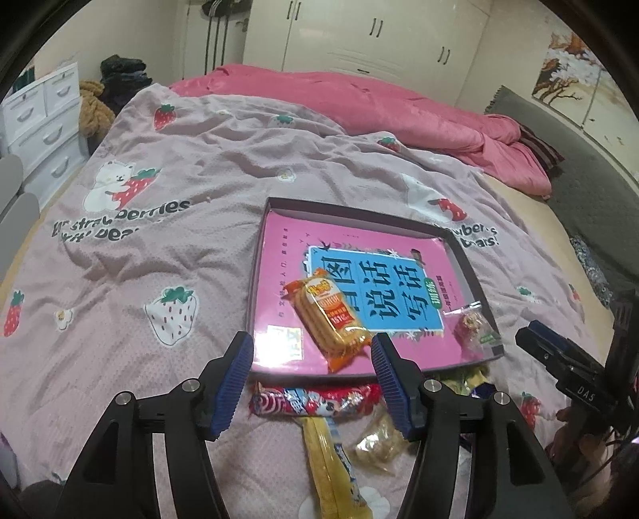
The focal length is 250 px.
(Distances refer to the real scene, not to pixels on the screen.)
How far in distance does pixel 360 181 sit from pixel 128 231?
0.386 meters

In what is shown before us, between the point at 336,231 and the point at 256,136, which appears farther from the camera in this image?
the point at 256,136

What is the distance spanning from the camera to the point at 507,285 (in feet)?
1.181

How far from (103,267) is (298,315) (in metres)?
0.239

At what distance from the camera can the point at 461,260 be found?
1.121 ft

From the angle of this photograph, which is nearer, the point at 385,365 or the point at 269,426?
the point at 385,365

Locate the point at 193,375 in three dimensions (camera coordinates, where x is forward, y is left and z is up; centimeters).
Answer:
(18.1, 10.5, -8.9)

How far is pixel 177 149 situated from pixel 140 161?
0.256 feet

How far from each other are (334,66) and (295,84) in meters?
1.914

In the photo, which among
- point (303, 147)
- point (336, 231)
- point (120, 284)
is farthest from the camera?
point (303, 147)

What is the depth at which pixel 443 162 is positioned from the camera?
1.795 ft

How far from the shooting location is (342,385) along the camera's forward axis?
0.195 metres

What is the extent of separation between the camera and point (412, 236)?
1.223 feet

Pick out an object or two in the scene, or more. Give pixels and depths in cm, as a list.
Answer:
- pink book (280,256): 29.0 cm
- bedspread (160,240): 24.9 cm

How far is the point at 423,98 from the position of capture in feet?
3.709

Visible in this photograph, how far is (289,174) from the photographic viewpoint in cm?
39.6

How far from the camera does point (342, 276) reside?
293 millimetres

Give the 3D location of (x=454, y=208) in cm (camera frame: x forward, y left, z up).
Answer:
(41.7, -27.4, 12.7)
